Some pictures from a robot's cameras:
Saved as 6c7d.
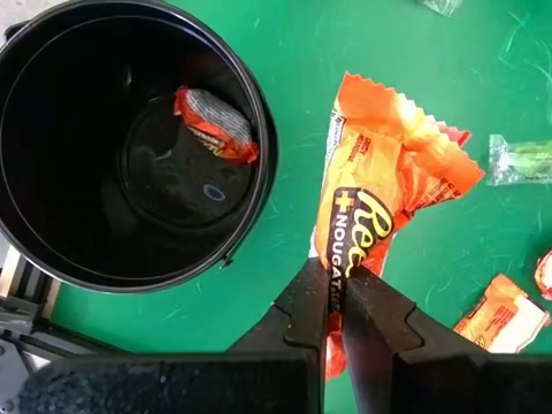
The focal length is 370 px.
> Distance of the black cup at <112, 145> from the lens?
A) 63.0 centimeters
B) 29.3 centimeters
B
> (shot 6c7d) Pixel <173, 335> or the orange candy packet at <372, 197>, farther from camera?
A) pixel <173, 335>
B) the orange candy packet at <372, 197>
A
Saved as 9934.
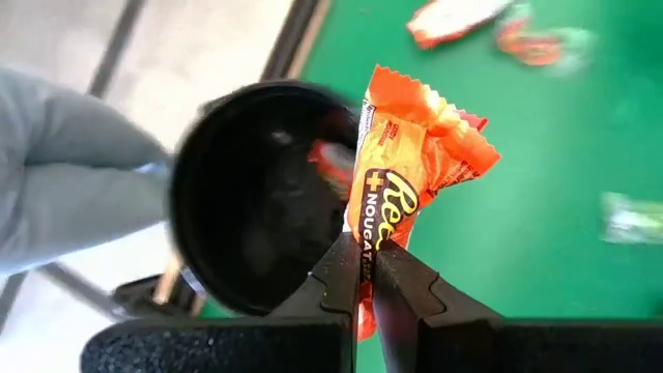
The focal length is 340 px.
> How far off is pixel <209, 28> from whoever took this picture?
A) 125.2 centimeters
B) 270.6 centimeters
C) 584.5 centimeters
A
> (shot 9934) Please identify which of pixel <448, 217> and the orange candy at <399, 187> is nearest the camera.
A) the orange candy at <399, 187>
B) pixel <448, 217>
A
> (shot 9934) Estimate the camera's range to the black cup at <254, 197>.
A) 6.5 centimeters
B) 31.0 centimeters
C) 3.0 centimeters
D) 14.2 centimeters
B
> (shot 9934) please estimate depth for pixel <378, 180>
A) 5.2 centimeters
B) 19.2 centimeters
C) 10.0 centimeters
C
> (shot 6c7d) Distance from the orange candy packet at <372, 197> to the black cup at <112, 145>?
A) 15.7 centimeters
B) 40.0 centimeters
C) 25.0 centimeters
C
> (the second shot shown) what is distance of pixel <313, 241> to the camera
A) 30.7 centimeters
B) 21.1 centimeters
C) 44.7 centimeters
A
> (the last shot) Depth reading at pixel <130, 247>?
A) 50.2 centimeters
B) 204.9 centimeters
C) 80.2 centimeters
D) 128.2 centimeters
D
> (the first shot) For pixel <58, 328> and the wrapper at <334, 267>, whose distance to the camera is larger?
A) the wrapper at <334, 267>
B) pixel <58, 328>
B
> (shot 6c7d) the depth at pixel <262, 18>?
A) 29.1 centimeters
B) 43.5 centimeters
A
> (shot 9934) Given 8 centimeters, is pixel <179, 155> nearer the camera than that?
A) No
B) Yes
A
